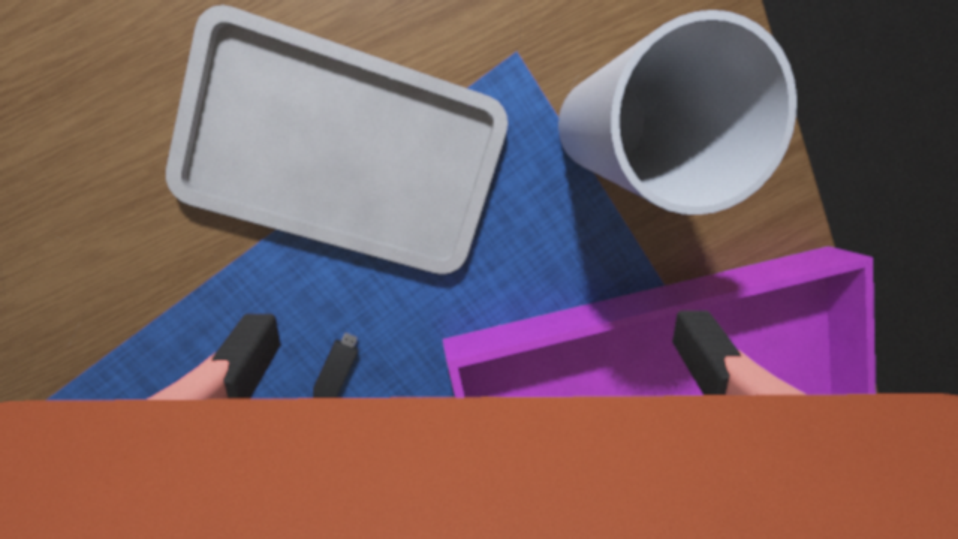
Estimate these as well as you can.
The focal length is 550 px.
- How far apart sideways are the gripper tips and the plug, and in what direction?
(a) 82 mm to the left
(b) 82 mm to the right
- a
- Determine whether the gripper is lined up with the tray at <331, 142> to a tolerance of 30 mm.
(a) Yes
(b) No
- b
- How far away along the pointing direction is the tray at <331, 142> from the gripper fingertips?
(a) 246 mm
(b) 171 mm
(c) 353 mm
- b
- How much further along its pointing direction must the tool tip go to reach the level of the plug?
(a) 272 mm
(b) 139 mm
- b
